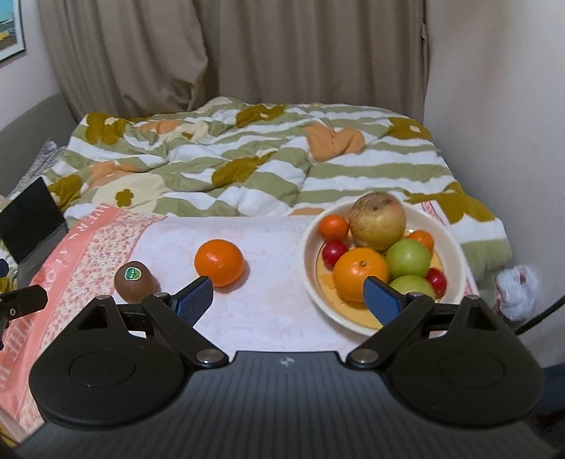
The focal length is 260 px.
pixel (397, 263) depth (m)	0.258
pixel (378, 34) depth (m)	1.033
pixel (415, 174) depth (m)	0.728
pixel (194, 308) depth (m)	0.106
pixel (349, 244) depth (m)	0.329
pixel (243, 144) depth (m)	0.919
